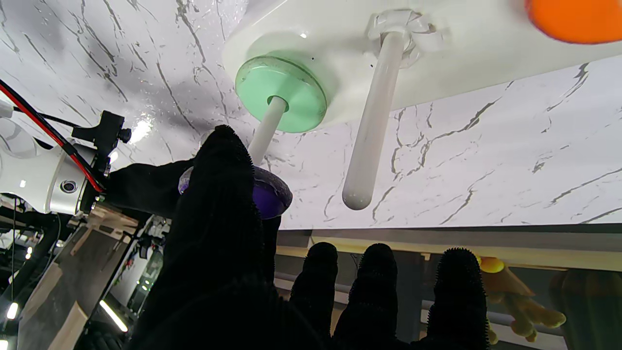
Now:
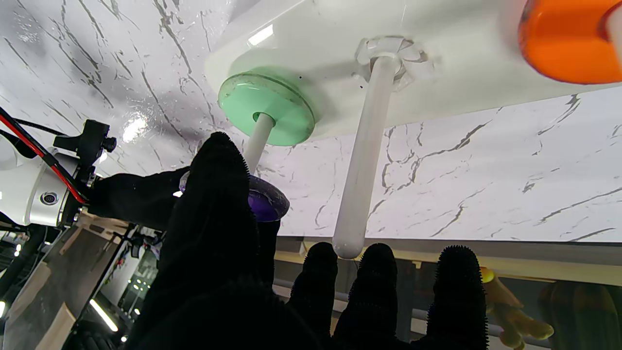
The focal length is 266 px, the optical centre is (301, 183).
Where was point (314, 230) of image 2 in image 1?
[323, 222]
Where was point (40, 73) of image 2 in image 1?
[58, 68]
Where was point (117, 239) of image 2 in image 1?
[127, 238]
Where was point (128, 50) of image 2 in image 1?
[144, 41]
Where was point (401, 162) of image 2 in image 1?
[411, 145]
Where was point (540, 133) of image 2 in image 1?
[549, 109]
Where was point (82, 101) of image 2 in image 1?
[97, 95]
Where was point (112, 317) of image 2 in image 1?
[122, 317]
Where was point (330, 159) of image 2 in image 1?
[339, 146]
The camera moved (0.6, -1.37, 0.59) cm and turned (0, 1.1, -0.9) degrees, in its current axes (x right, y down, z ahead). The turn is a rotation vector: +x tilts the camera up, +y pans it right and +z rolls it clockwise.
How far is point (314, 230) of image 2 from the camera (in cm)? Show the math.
Same point in image 1: (323, 222)
Lens distortion: small
Without the rotation = (323, 222) rotated by (0, -1.1, 0.9) degrees = (317, 222)
Shift in y = 222 - 230 = -8 px, too small to triangulate
Depth by eye ≈ 51.2 cm
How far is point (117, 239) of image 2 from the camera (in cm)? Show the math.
Same point in image 1: (127, 238)
Lens distortion: small
Without the rotation = (127, 238) rotated by (0, -1.1, 0.9) degrees = (119, 236)
Shift in y = 236 - 239 = -3 px, too small to triangulate
Depth by eye ≈ 157.1 cm
